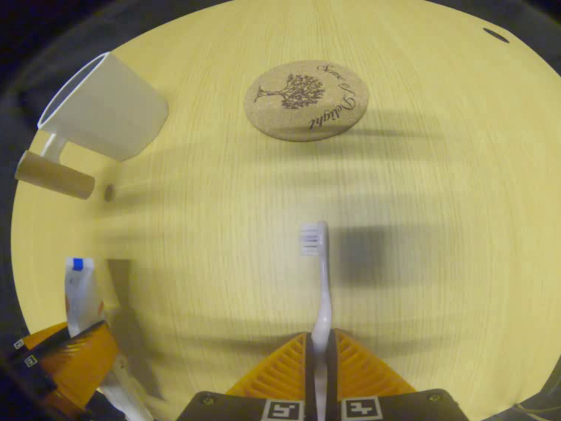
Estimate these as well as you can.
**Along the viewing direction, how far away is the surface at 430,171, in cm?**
It's roughly 14 cm from the lens.

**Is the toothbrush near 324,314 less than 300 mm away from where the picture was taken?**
yes

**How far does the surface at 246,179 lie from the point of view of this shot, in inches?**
Roughly 6 in.

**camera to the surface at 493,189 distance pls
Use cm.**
Looks like 12 cm.

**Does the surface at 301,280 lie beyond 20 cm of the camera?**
no

